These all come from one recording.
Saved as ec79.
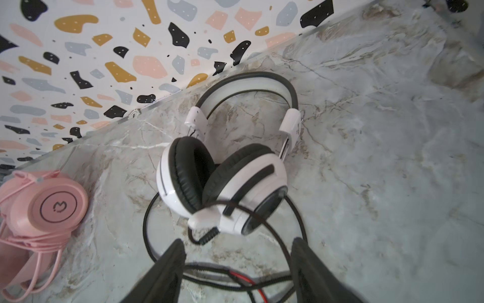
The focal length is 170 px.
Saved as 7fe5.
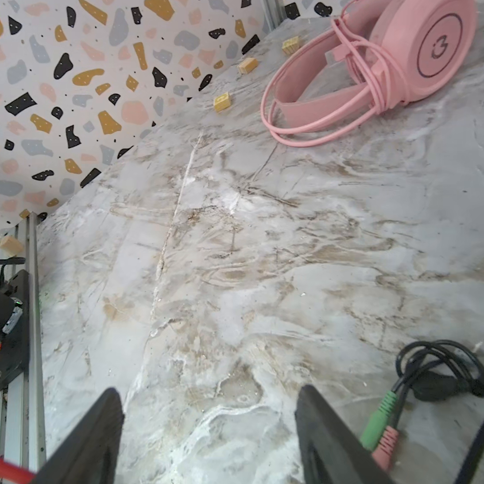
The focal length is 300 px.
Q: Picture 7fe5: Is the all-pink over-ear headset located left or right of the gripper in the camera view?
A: right
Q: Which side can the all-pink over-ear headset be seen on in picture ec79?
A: left
